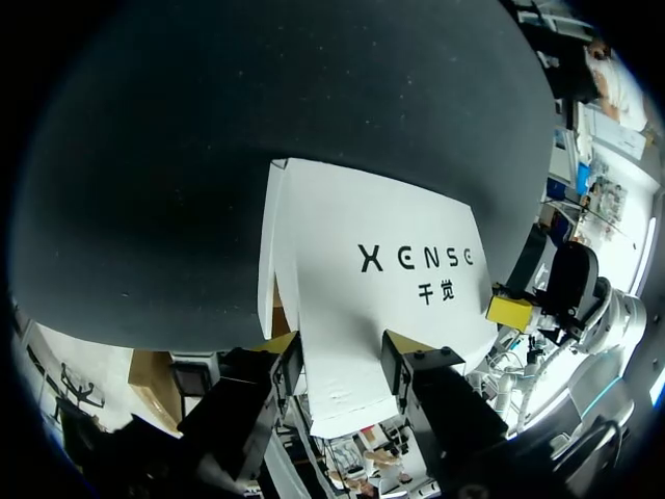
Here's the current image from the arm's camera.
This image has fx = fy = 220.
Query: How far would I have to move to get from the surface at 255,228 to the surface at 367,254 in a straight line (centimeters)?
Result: 9.1 cm.
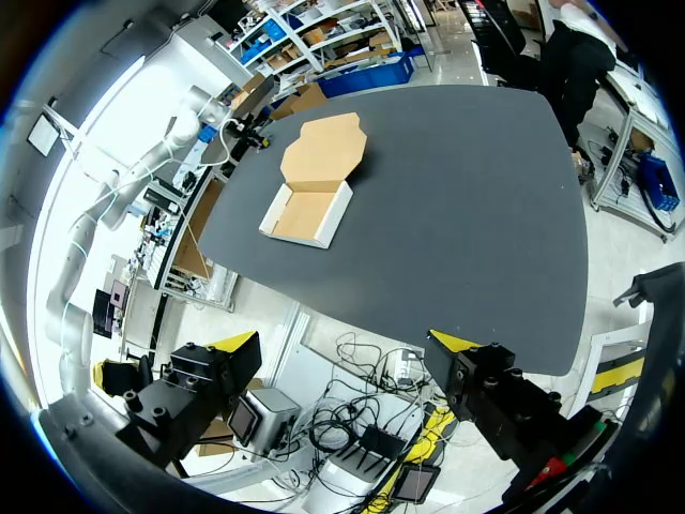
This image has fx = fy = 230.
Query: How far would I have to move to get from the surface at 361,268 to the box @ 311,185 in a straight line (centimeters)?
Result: 25.4 cm.
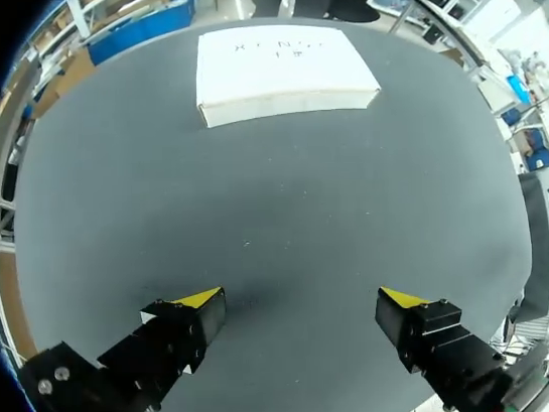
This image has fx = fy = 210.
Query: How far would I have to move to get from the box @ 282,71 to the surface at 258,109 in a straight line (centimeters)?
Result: 5.4 cm.
